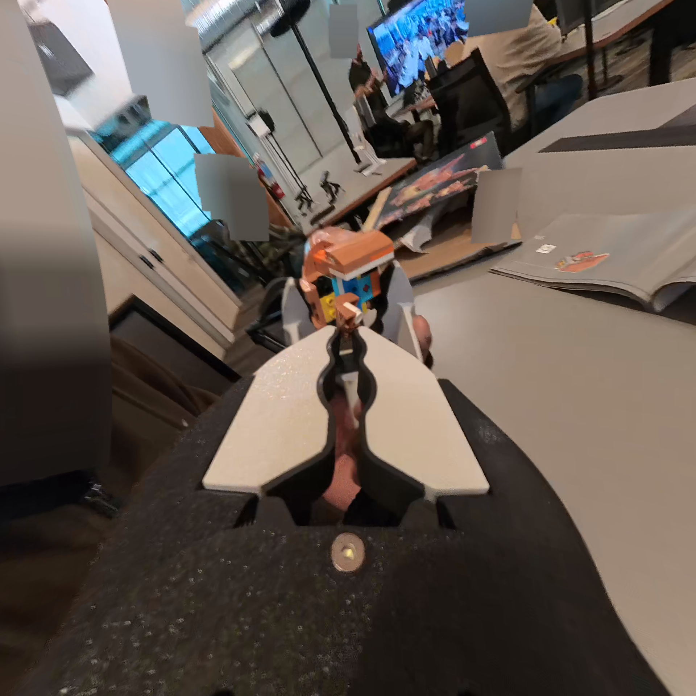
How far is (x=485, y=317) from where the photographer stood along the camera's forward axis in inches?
13.66

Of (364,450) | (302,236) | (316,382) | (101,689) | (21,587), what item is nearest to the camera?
(101,689)

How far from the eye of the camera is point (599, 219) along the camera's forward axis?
357 mm

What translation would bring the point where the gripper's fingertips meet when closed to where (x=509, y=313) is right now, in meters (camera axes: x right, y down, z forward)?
(0.183, -0.031, 0.187)

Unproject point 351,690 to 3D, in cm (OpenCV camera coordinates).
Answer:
(0.0, 4.3, 3.7)

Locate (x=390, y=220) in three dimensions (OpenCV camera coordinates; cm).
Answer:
(7.6, -22.7, 51.9)

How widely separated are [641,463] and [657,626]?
0.08 meters

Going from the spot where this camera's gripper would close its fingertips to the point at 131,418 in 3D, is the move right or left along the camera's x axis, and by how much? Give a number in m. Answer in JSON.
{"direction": "left", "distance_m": 0.187}

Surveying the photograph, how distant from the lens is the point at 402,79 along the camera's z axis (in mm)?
4758

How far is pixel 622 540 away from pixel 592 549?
1.6 centimetres

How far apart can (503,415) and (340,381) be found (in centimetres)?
14.7

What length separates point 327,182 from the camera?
1.94 metres

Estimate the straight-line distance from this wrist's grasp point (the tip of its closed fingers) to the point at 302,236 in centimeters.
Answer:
211.8

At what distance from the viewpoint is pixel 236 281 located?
479.5 centimetres

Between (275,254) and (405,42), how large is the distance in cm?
500.1

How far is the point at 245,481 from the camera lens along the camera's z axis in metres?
0.07

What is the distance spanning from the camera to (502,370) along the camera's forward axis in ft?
0.93

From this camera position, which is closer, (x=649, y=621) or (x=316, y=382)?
(x=316, y=382)

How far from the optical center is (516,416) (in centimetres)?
24.7

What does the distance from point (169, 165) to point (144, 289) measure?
2907mm

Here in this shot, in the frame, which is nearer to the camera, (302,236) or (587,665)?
(587,665)

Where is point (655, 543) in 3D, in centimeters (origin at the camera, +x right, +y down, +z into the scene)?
(16.8, 10.7, 15.9)

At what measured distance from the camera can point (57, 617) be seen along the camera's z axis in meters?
0.15

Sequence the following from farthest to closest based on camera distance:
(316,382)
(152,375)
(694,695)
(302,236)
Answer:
(302,236)
(152,375)
(694,695)
(316,382)

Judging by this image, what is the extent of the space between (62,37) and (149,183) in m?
1.54

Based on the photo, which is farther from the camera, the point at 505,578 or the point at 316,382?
the point at 316,382

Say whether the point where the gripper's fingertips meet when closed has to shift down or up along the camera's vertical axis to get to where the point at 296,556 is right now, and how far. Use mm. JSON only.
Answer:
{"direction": "down", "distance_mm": 43}
